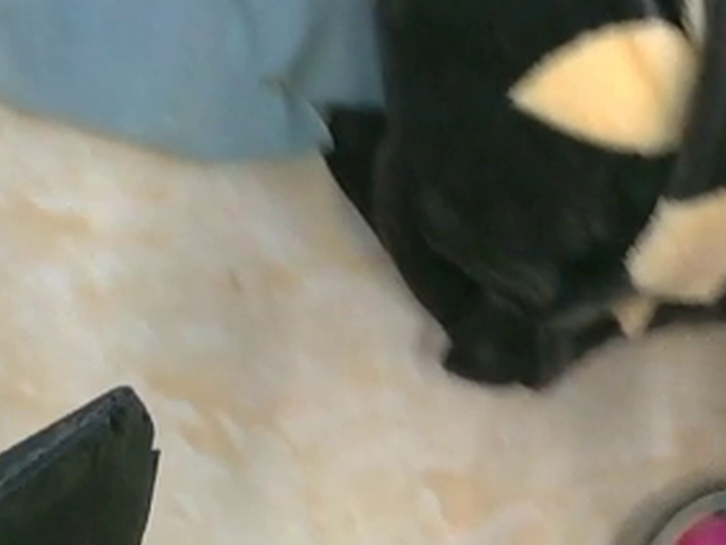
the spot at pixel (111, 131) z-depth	40.9 cm
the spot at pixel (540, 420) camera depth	45.1 cm
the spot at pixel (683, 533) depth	44.1 cm
